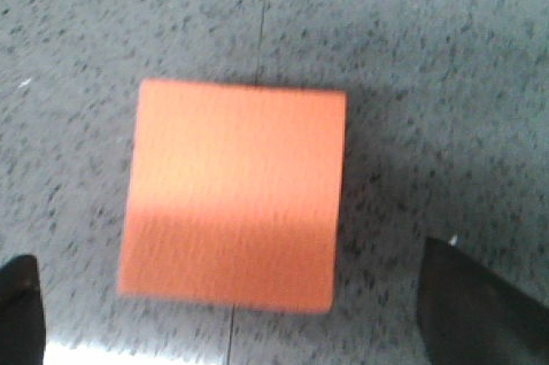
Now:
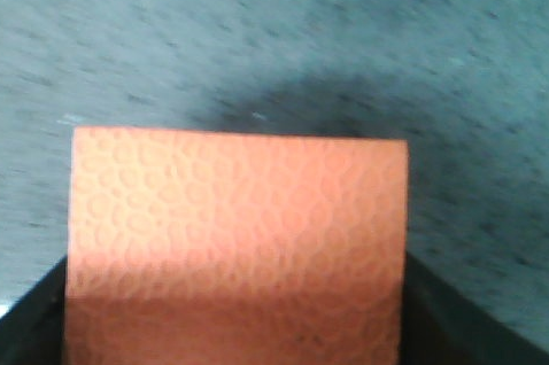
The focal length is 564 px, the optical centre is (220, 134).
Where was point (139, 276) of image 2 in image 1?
moved
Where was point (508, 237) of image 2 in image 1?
[381, 186]
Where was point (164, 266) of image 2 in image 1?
moved
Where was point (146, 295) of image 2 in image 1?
moved
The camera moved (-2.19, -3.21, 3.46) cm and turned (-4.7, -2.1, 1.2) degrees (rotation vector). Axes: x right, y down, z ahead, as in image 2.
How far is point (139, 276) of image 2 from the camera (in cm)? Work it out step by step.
In image 1: it moved, so can't triangulate
Depth by eye ~ 9.2 cm
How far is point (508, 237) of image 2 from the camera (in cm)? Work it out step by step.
In image 1: (381, 186)
Lens distortion: small
Without the rotation = (381, 186) rotated by (4.7, 2.1, -1.2) degrees = (404, 136)
Parallax in x = 404 - 508 = -104 px
Pixels from centre = 404 - 220 = 184 px
Depth = (focal length * move right - pixels from centre * move ahead) / parallax = (564 * (-2.19) - 184 * 3.46) / (-104) = (-1235.16 - 636.64) / (-104) = -1871.8 / (-104) = 18.0 cm
